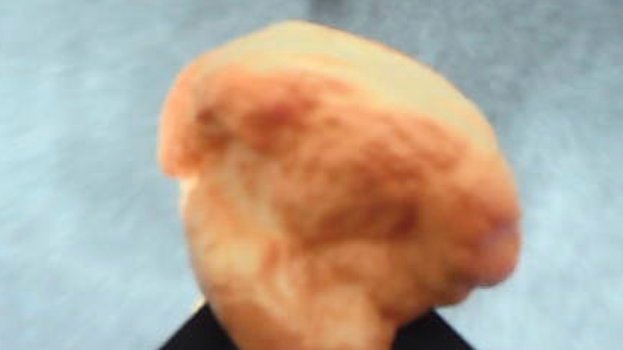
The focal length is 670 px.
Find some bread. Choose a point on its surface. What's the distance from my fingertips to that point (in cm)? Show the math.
Where the fingertips would meet: pixel (316, 272), depth: about 12.3 cm
Bread: pixel (337, 210), depth: about 7.9 cm
Forward = object depth - fingertip depth = 7.9 - 12.3 = -4.4 cm
Right of the fingertips: about 0.2 cm
Down from the fingertips: about -1.8 cm
Total distance = sqrt(forward^2 + right^2 + down^2) = sqrt((-4.4)^2 + 0.2^2 + (-1.8)^2) = 4.8 cm
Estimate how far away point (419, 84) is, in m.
0.094
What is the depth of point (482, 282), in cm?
8.4
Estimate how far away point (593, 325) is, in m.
0.170
